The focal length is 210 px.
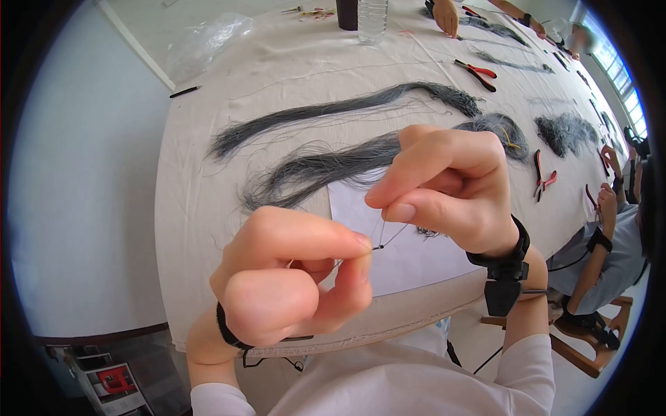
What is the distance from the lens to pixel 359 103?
336 mm

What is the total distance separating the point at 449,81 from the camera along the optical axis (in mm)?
347

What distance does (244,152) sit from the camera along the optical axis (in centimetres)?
33.7

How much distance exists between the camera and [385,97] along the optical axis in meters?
0.335

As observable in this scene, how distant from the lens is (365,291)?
97 millimetres

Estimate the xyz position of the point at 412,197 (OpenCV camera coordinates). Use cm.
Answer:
(3.5, -0.5, 8.8)

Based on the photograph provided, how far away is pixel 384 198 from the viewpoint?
90mm

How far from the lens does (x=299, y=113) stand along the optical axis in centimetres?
34.7

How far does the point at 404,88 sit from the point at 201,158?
409mm

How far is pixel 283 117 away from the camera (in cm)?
34.6

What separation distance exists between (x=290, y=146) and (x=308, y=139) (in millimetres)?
30

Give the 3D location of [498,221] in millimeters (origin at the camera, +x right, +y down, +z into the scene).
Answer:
(97, 7, 96)

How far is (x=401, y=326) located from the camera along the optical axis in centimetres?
25.1

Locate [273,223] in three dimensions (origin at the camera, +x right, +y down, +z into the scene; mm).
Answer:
(-19, 5, 68)

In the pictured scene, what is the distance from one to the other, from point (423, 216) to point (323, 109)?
1.032 ft
